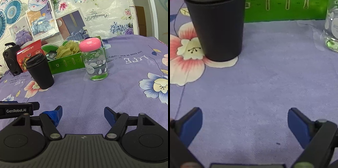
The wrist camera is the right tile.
How far off is the purple flowered cloth seen at (255, 89) from the black cup seen at (216, 16)?
Answer: I'd say 0.105 meters.
Estimate how far from the lens the green box seen at (284, 7) is.
Answer: The depth is 0.337 meters.
what's the real distance the green box seen at (284, 7) to point (177, 163)
Answer: Approximately 0.333 meters.
